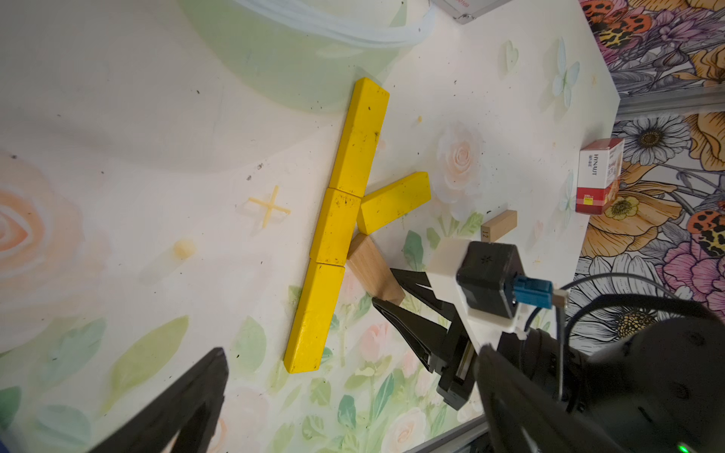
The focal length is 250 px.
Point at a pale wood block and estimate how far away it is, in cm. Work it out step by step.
Location: (373, 270)
Endpoints: (360, 281), (387, 263)
Size in pixels = sqrt((387 - 360)^2 + (281 - 263)^2) = 32 px
Physical size ≈ 3.2 cm
Depth = focal length * physical size / size in pixels = 250 * 3.2 / 32 = 25.0 cm
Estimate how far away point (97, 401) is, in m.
0.157
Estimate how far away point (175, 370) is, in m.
0.178
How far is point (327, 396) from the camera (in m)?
0.258
